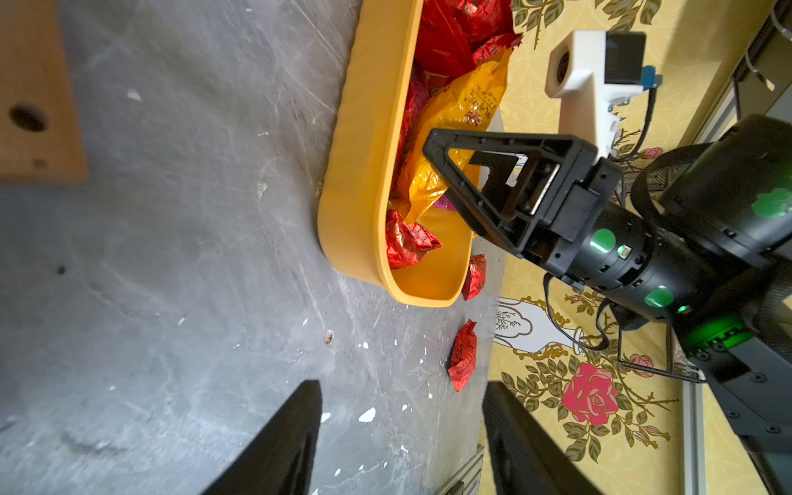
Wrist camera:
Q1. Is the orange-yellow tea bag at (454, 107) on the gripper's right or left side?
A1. right

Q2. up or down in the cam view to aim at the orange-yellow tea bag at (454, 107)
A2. up

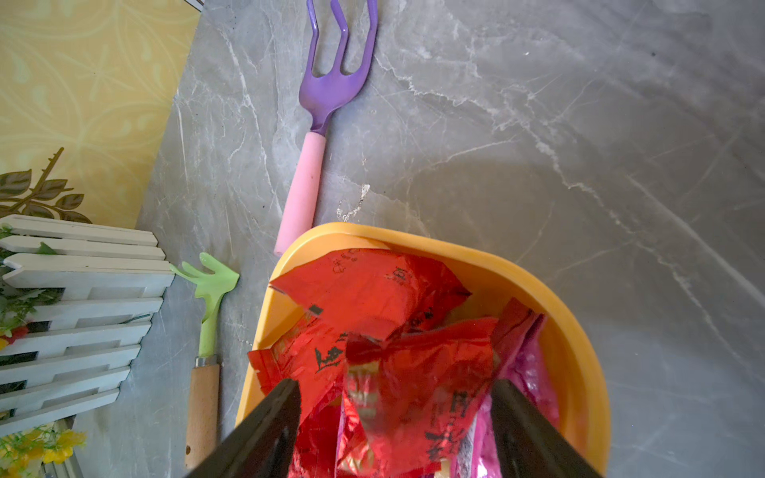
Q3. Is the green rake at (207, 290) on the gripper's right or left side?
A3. left

